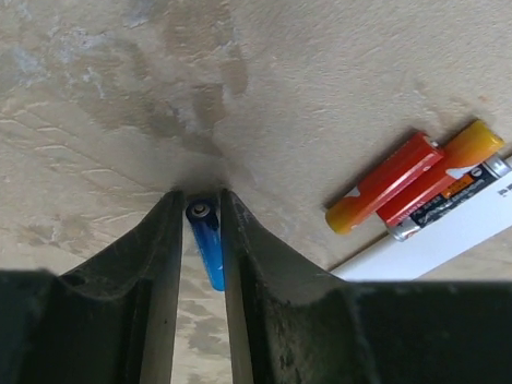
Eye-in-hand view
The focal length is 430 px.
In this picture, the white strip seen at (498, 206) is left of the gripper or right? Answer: right
